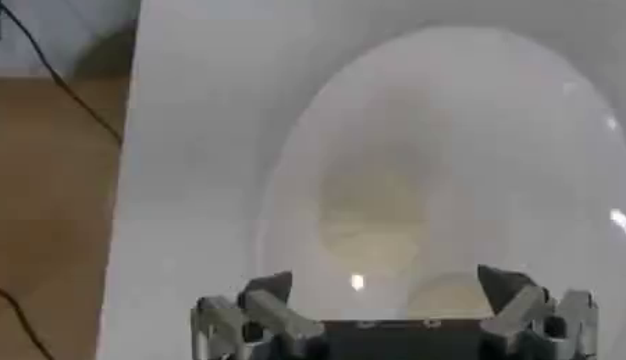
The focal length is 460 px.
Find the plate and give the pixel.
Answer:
(447,146)

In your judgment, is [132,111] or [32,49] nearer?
[132,111]

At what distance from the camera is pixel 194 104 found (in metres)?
0.327

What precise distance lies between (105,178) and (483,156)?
0.876 m

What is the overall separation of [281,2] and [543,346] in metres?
0.284

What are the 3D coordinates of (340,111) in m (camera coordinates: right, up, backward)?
(0.020, 0.049, -0.323)

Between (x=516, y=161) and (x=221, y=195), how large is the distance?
0.230m

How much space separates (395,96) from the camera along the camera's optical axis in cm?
33.1

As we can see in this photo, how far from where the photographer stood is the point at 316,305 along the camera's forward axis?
0.341m

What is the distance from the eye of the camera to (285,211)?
1.067 ft

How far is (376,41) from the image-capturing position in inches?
13.25

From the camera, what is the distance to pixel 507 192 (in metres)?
0.352

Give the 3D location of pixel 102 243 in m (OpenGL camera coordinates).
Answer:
(-0.444, -0.136, -1.022)

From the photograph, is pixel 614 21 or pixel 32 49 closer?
pixel 614 21

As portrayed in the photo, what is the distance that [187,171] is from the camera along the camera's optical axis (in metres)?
0.330

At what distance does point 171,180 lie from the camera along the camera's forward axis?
12.95 inches

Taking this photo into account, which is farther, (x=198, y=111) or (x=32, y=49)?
(x=32, y=49)

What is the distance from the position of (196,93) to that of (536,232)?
286 mm
